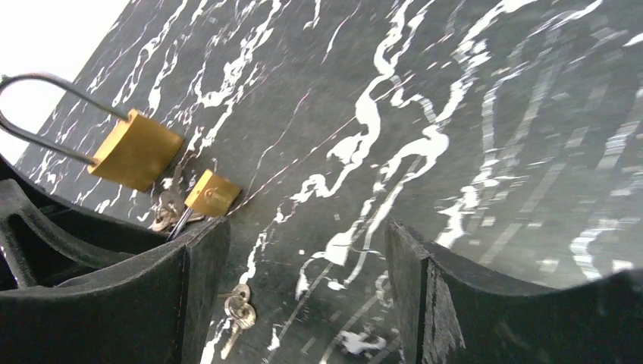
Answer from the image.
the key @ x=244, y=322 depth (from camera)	19.3 cm.
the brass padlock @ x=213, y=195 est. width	2.8 cm.
